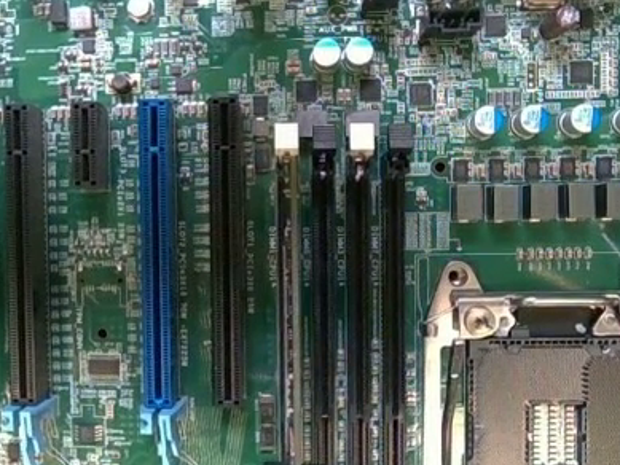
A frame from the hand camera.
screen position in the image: not found
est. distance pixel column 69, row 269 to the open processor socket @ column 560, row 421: 6.1 inches
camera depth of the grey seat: can't see any grey seat
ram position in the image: column 290, row 317
